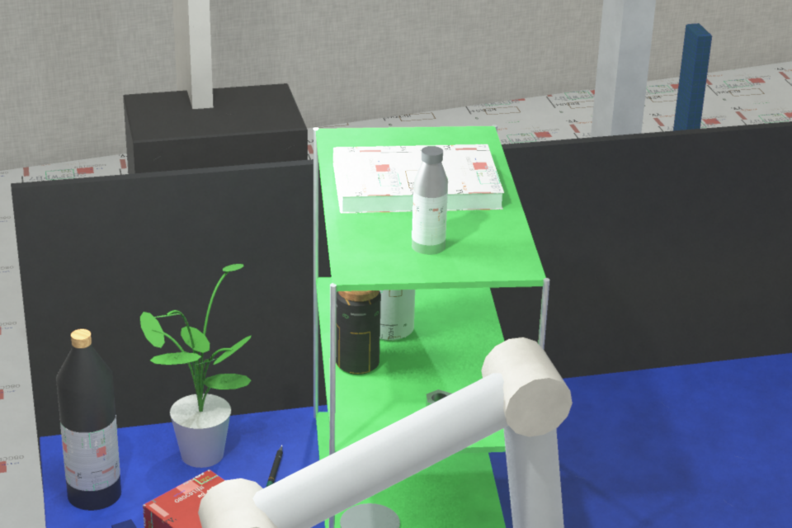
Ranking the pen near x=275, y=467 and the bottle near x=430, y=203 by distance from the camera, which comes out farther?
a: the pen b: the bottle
a
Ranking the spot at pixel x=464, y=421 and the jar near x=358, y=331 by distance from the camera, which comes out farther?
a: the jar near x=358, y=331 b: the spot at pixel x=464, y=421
a
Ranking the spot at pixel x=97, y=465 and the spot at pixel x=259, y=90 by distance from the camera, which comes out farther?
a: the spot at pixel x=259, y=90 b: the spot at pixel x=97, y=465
a
